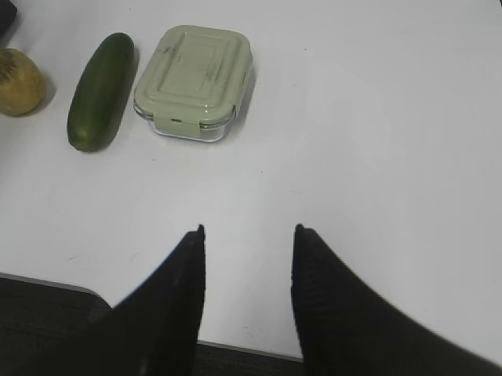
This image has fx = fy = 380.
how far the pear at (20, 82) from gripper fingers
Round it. Roughly 39 cm
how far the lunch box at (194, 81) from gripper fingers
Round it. Roughly 31 cm
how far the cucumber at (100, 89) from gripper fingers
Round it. Roughly 35 cm
